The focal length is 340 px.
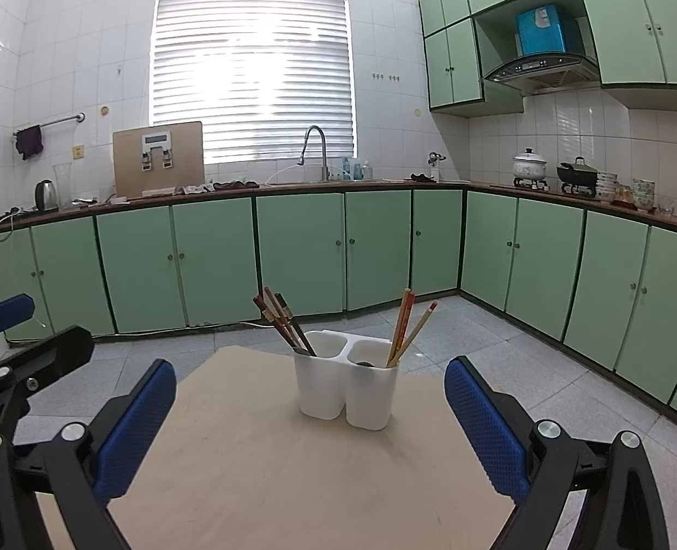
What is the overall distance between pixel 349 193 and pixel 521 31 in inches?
63.26

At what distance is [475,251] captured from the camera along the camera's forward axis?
2082mm

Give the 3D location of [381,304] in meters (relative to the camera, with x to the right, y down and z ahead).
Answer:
(0.278, 0.191, 2.141)

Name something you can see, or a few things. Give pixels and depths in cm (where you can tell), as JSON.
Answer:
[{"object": "grey tiled floor", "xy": [501, 346], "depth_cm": 160.7}, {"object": "window blinds", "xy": [253, 73]}]

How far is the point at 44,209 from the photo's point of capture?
56.32 inches

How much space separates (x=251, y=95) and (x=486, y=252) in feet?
6.040

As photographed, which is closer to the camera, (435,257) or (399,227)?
(399,227)

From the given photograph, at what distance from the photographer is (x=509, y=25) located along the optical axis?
165.1 centimetres

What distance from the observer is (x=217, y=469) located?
0.370m

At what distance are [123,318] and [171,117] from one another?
1.310m

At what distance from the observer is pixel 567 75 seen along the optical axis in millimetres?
1315

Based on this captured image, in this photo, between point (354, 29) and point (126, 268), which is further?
point (354, 29)

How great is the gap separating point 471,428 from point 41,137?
2.640 m

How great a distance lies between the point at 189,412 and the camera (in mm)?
479

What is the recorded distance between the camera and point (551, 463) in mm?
62

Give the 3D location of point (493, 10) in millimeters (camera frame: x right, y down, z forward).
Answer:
(1059, -1675, 1482)

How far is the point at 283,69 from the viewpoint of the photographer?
1970mm
